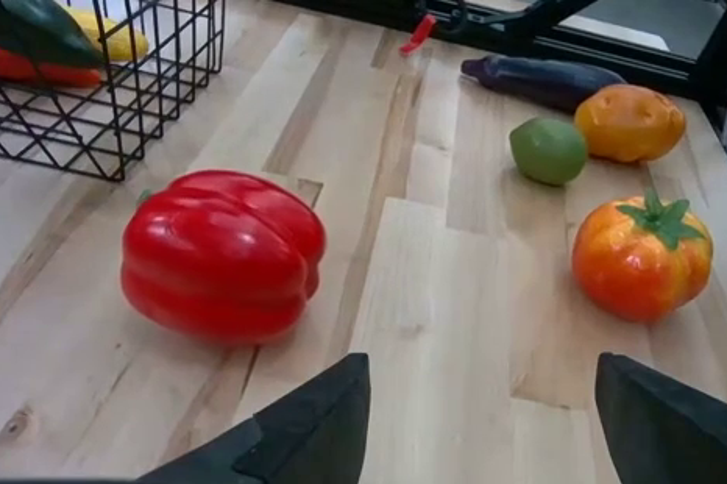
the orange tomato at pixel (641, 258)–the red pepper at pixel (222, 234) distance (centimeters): 21.7
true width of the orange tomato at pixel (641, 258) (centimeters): 7.9
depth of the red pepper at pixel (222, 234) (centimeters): 21.1
